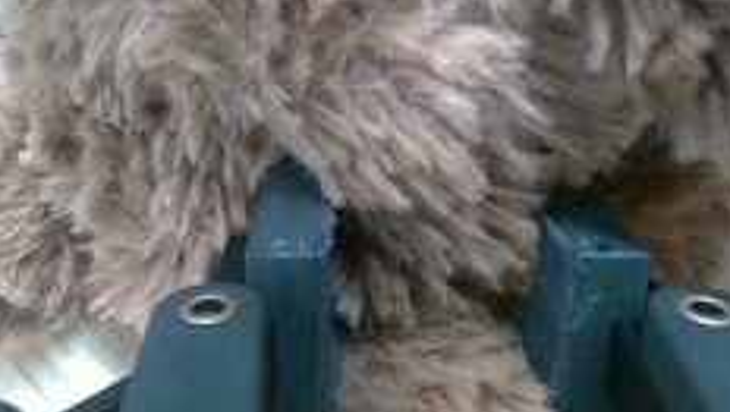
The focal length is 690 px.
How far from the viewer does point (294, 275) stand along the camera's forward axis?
7.6cm

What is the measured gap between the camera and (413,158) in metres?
0.080

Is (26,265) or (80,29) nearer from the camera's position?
(80,29)

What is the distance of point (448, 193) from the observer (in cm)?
8.4

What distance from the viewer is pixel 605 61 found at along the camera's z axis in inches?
2.93

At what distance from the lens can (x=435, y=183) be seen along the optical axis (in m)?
0.082

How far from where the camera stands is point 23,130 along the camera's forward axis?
0.389 feet

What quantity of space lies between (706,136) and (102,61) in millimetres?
75

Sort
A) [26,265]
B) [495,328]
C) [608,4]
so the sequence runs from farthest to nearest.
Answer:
[26,265], [495,328], [608,4]

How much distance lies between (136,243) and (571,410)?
65mm

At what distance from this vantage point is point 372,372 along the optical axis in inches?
3.55

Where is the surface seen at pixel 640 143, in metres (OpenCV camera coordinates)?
(0.034, -0.008, 0.086)

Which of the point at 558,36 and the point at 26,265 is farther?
the point at 26,265

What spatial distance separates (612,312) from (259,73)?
50 millimetres

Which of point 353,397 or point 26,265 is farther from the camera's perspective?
point 26,265

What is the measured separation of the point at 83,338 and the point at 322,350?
8.3 centimetres

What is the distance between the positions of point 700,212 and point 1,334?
123 mm

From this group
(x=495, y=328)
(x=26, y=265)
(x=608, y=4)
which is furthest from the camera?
(x=26, y=265)

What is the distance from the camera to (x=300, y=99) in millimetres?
81

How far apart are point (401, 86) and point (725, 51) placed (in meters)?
0.034

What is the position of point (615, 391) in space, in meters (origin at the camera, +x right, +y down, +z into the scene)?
(0.029, 0.022, 0.081)

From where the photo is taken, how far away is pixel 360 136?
8.0cm

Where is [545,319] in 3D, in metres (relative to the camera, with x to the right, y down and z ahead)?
(0.022, 0.014, 0.086)
